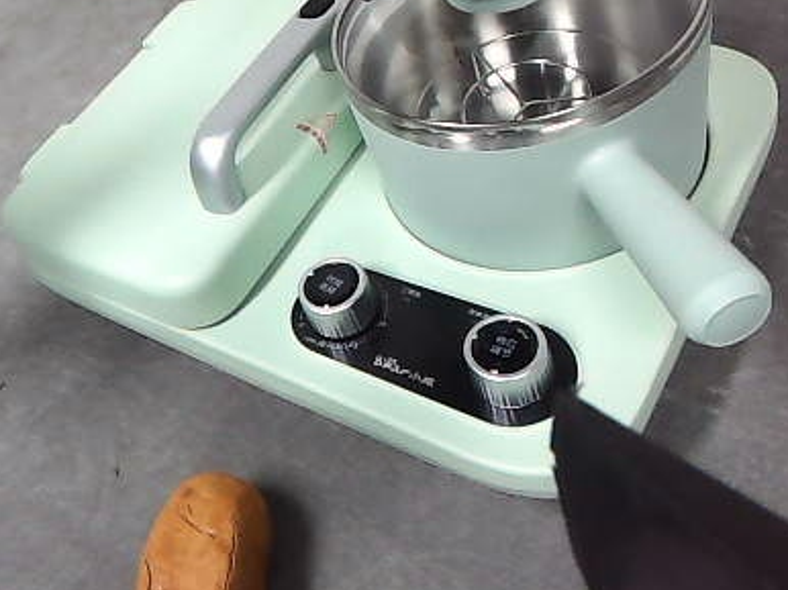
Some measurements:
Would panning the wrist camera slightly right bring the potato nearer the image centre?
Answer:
no
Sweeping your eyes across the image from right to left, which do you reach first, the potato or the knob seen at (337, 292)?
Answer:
the knob
